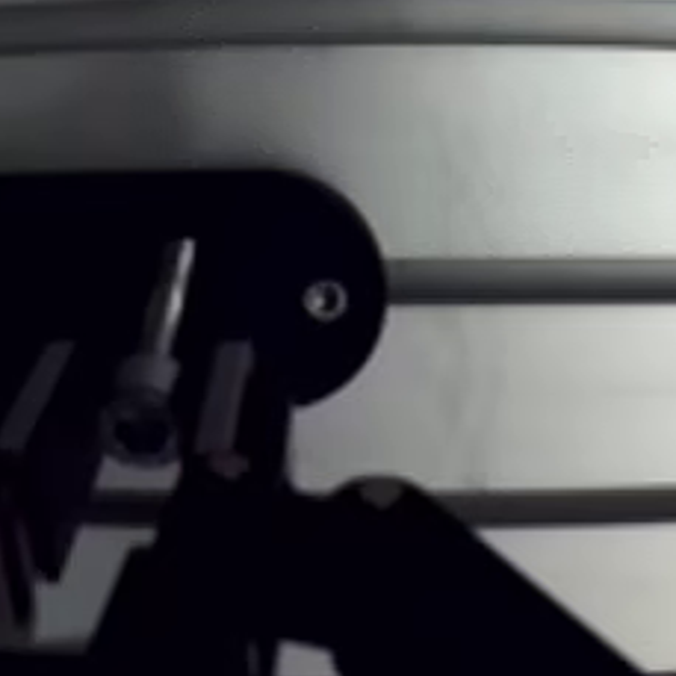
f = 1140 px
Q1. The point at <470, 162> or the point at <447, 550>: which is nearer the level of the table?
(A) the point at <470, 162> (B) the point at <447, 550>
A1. A

